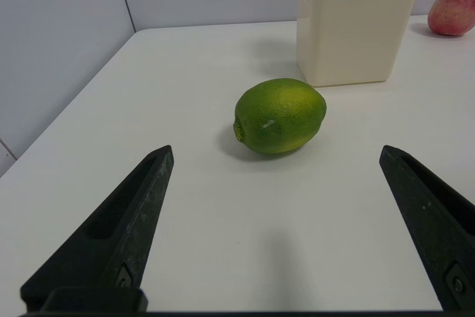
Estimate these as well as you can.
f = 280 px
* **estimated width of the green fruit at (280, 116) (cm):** 8.4
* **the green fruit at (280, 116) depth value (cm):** 24.6
